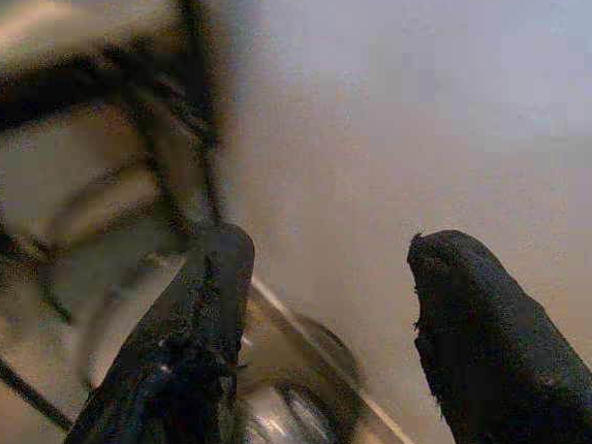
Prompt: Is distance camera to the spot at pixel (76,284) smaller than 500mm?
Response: no

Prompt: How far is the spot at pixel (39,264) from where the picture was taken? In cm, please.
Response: 88.5cm, roughly.

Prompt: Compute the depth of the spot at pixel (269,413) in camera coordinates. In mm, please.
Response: Estimated at 691mm.

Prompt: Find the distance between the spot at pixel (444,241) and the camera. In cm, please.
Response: About 8.8cm from the camera.

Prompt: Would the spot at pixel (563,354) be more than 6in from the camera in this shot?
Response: no

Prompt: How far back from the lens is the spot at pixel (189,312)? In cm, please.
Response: Close to 6.7cm.

